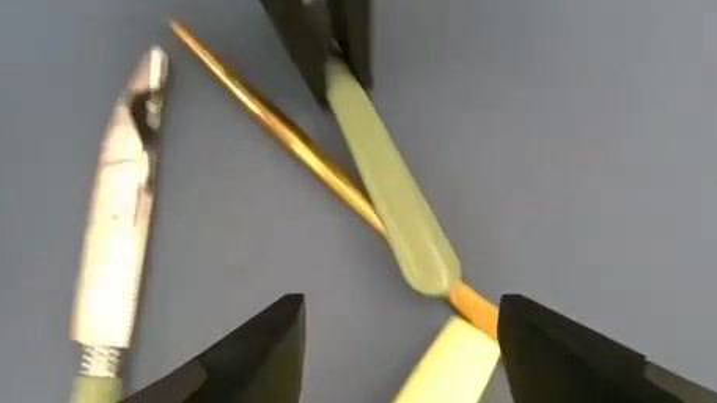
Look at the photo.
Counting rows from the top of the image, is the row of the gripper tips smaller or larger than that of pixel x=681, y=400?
smaller
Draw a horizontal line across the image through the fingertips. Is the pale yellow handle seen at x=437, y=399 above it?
no
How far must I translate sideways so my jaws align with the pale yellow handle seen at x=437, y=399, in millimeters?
right: 14 mm
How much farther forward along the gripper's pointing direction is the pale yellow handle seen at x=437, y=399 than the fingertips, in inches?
1.0 in
